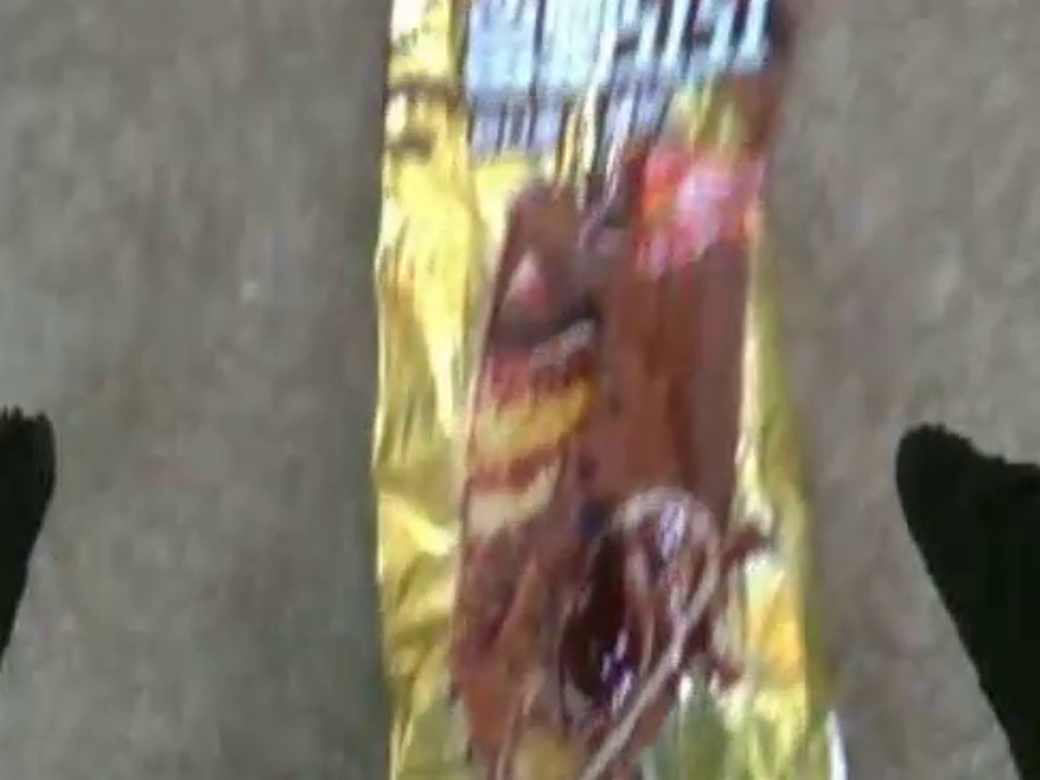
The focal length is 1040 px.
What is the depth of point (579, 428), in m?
0.170
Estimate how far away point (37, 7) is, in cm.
21.4
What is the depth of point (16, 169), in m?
0.204
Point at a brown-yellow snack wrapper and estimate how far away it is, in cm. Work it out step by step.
Position in the image: (599, 456)
Endpoints: (374, 414), (793, 414)
Size in pixels = 793 - 374 = 419 px
Physical size: about 7.0 cm
Depth = focal length * physical size / size in pixels = 1040 * 7.0 / 419 = 17.4 cm
